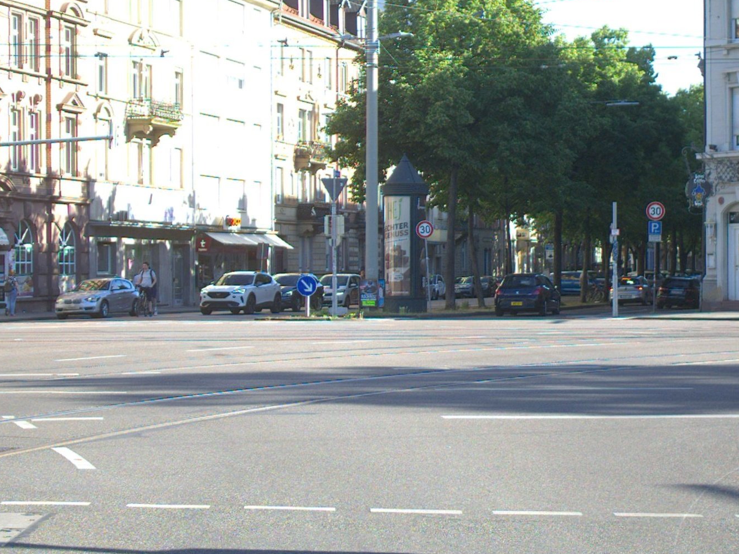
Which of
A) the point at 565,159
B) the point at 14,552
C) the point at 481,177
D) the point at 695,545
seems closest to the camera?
the point at 14,552

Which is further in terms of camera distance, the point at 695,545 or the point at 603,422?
the point at 603,422

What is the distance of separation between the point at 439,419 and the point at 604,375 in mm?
6004

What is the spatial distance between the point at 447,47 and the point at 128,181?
682 inches

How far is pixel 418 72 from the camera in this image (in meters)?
68.8

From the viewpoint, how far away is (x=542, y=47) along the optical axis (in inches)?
2753

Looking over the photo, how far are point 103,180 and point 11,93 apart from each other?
8279 mm

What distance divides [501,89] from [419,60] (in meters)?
3.27

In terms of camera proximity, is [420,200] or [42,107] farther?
[42,107]

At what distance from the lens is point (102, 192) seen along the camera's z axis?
251ft

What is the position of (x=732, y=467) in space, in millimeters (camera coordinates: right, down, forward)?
(2581, 1345, 13471)

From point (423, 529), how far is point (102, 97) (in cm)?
6777

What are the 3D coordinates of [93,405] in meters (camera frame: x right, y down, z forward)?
(-2.61, 1.21, 17.97)

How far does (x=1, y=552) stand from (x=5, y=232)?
198ft

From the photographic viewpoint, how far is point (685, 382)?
71.2 ft

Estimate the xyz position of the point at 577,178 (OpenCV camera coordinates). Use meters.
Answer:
(8.21, -3.87, 75.03)

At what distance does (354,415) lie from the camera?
17103 mm

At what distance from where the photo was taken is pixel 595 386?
20693mm

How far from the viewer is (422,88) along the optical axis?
67.2m

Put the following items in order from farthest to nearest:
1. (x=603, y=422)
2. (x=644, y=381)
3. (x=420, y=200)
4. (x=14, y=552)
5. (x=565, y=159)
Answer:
(x=565, y=159), (x=420, y=200), (x=644, y=381), (x=603, y=422), (x=14, y=552)

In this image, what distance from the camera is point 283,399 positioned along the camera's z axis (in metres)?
18.8

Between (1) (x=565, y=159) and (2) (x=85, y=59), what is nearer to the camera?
(1) (x=565, y=159)

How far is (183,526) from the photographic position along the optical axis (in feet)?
33.4
